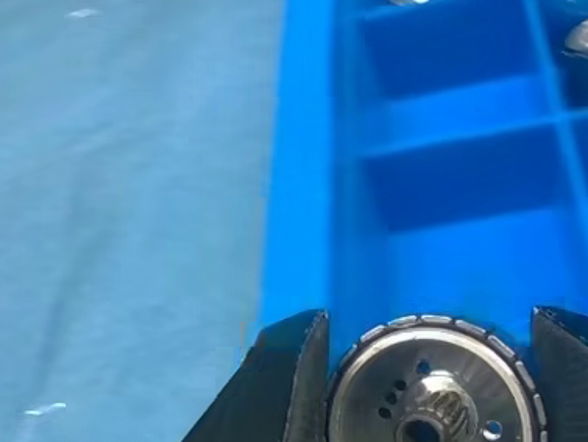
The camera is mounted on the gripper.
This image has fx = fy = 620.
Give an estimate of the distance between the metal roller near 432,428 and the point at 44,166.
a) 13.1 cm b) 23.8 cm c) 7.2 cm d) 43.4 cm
b

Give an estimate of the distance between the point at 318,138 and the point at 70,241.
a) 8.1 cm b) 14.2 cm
b

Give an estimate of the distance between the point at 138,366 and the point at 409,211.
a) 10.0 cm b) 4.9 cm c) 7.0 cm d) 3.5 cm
a

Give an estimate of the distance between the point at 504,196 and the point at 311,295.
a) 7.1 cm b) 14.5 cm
a

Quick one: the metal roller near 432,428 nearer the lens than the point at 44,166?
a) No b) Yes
b

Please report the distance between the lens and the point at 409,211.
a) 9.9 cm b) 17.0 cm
b

